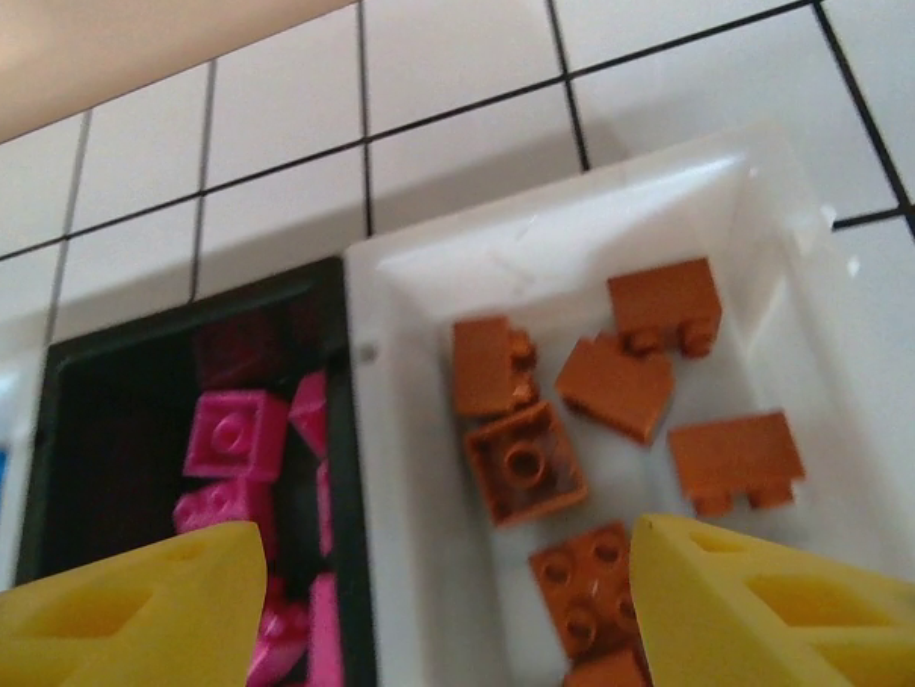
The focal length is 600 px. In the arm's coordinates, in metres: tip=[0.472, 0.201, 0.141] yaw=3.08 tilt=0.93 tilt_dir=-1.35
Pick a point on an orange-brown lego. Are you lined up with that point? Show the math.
Orange-brown lego: pixel (524, 460)
Going straight down, the gripper lands at: (559, 570)
Offset right in the picture ≈ -0.008 m
Offset up in the picture ≈ 0.035 m
Picture right, in the arm's axes = (cos(yaw), sin(yaw)) = (cos(3.08), sin(3.08)) = (-0.998, 0.062)
Picture up, in the arm's axes = (-sin(yaw), cos(yaw)) = (-0.062, -0.998)
Move = offset right × picture right + offset up × picture up = -0.008 × (-0.998, 0.062) + 0.035 × (-0.062, -0.998) = (0.006, -0.035) m
New position = tip + move = (0.472, 0.201) + (0.006, -0.035) = (0.478, 0.166) m
Length of the move = √(0.006² + (-0.035)²) = 0.036 m
Lined up (within 0.02 m)? 0.036 ≥ 0.02, so no
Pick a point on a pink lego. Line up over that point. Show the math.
Pink lego: pixel (238, 441)
Going straight down, the gripper lands at: (559, 570)
Offset right in the picture ≈ -0.119 m
Offset up in the picture ≈ 0.050 m
Picture right, in the arm's axes = (cos(yaw), sin(yaw)) = (cos(3.08), sin(3.08)) = (-0.998, 0.062)
Picture up, in the arm's axes = (-sin(yaw), cos(yaw)) = (-0.062, -0.998)
Move = offset right × picture right + offset up × picture up = -0.119 × (-0.998, 0.062) + 0.050 × (-0.062, -0.998) = (0.116, -0.057) m
New position = tip + move = (0.472, 0.201) + (0.116, -0.057) = (0.588, 0.144) m
Length of the move = √(0.116² + (-0.057)²) = 0.129 m
Lined up before moving (within 0.02 m)? 0.129 ≥ 0.02, so no
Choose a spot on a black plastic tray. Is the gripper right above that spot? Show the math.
Black plastic tray: pixel (120, 392)
Going straight down, the gripper lands at: (559, 570)
Offset right in the picture ≈ -0.151 m
Offset up in the picture ≈ 0.064 m
Picture right, in the arm's axes = (cos(yaw), sin(yaw)) = (cos(3.08), sin(3.08)) = (-0.998, 0.062)
Picture up, in the arm's axes = (-sin(yaw), cos(yaw)) = (-0.062, -0.998)
Move = offset right × picture right + offset up × picture up = -0.151 × (-0.998, 0.062) + 0.064 × (-0.062, -0.998) = (0.147, -0.073) m
New position = tip + move = (0.472, 0.201) + (0.147, -0.073) = (0.619, 0.128) m
Length of the move = √(0.147² + (-0.073)²) = 0.164 m
Lined up (within 0.02 m)? 0.164 ≥ 0.02, so no
